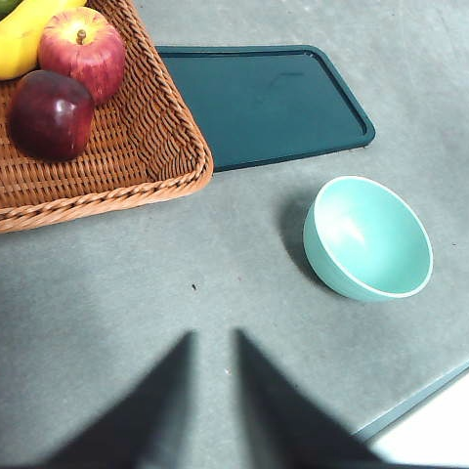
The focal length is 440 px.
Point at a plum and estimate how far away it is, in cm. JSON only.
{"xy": [52, 113], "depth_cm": 31.8}
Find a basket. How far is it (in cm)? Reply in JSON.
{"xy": [169, 166], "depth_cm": 37.3}
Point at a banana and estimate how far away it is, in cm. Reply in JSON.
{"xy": [8, 38], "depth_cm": 34.2}
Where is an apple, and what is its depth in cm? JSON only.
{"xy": [83, 51], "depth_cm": 34.4}
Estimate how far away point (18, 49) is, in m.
0.351
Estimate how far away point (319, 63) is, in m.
0.582
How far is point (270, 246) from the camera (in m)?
0.413
